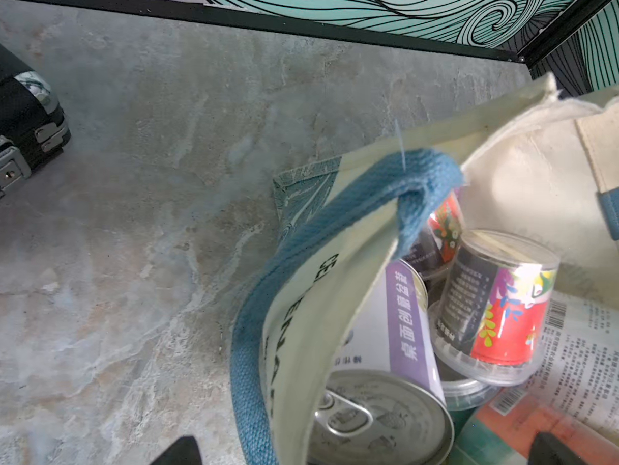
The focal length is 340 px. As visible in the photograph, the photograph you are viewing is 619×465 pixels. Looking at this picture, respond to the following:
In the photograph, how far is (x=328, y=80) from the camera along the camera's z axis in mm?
403

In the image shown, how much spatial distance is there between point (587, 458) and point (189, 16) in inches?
17.84

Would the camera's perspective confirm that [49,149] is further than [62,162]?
No

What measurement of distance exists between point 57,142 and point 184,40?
0.152m

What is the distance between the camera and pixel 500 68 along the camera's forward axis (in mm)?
555

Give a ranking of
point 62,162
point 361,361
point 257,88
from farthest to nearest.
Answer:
point 257,88 > point 62,162 > point 361,361

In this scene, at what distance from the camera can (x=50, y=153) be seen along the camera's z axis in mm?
262

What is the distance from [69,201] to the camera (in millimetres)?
274

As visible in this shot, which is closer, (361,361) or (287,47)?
(361,361)

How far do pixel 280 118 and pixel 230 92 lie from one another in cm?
5.0

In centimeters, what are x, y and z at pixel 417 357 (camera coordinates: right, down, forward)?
(4.5, 4.9, 13.5)

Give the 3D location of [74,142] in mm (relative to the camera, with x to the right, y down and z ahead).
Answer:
(-170, -61, 289)

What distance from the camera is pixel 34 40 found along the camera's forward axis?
12.02 inches

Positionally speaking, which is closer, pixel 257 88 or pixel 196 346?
pixel 196 346

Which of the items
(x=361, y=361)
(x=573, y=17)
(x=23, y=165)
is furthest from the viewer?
(x=573, y=17)

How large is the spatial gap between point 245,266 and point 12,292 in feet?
0.466

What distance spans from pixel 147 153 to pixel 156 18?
0.132m

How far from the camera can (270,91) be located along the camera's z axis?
36.8cm

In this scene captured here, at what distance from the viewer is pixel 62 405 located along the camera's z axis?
0.770ft

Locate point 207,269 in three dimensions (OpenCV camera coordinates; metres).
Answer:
(-0.078, 0.029, 0.289)

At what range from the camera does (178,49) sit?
34.7 centimetres

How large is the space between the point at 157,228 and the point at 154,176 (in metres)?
0.041

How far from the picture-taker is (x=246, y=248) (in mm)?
305
